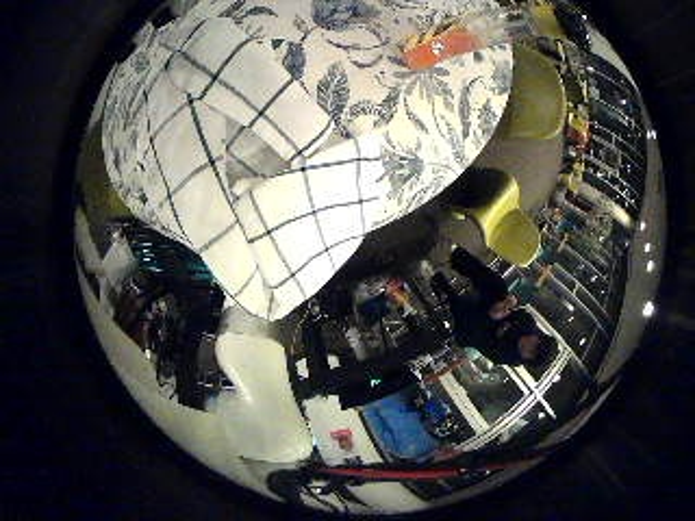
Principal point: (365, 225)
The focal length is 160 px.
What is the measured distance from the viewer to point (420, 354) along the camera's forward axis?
2.160 ft

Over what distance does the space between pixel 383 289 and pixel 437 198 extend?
89.1 centimetres

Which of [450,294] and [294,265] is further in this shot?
[450,294]

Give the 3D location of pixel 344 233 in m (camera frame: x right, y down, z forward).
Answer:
(-0.034, 0.021, 0.215)

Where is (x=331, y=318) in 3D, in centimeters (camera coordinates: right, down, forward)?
(-32.4, 85.2, 122.3)

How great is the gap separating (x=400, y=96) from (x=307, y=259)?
243 millimetres

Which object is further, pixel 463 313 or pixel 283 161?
pixel 463 313

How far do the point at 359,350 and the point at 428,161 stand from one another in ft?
4.586

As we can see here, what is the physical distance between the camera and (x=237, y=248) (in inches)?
4.99

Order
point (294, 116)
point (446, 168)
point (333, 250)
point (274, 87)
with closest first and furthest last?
point (274, 87) → point (294, 116) → point (333, 250) → point (446, 168)

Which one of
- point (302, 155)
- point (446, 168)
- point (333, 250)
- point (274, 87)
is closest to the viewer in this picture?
point (274, 87)

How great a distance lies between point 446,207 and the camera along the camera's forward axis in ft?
4.721

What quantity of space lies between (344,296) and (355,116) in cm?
124.8

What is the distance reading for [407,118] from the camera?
203mm

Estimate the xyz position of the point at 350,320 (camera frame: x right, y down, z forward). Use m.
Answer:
(-0.168, 0.920, 1.304)

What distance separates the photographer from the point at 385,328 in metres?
1.189

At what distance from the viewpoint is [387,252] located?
1444 millimetres

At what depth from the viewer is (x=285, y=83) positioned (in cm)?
10.4

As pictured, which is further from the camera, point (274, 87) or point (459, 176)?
point (459, 176)

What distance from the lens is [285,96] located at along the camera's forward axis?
112 millimetres

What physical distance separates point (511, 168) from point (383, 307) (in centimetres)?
213.1

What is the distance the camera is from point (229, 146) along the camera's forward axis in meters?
0.141

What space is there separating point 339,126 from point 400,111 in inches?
3.39
